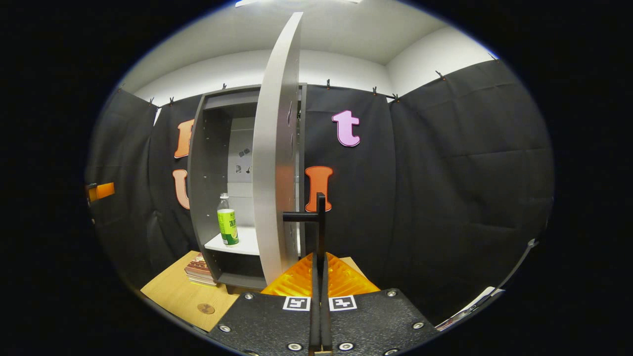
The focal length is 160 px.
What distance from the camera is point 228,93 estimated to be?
0.185m

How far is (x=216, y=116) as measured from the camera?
0.226 metres

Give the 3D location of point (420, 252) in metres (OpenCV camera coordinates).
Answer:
(0.311, 0.244, 0.355)

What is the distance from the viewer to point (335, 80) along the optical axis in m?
0.679

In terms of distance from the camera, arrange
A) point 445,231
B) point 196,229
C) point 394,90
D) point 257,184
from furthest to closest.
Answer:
1. point 394,90
2. point 445,231
3. point 196,229
4. point 257,184

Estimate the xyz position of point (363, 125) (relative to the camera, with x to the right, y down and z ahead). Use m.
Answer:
(0.148, -0.207, 0.466)

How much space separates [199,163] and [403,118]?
590 mm

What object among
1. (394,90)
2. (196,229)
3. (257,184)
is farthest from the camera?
(394,90)

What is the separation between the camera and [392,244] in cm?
48.3

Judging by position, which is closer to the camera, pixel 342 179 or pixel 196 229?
pixel 196 229

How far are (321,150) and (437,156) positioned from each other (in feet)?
1.099

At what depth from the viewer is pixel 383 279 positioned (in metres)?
0.486

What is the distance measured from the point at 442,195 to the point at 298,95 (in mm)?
413

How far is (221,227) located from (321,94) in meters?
0.495

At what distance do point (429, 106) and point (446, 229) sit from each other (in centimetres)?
39.1

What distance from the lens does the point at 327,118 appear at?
44.4 centimetres

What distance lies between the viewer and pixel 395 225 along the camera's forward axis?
483mm

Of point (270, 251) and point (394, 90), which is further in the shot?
point (394, 90)

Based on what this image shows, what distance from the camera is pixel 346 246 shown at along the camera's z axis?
0.471m

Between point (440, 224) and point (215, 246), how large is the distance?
0.502 metres

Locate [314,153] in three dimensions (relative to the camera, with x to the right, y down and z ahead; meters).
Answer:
(-0.008, -0.092, 0.443)

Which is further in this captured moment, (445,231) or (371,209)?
(371,209)

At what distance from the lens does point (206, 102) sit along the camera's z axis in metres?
0.177
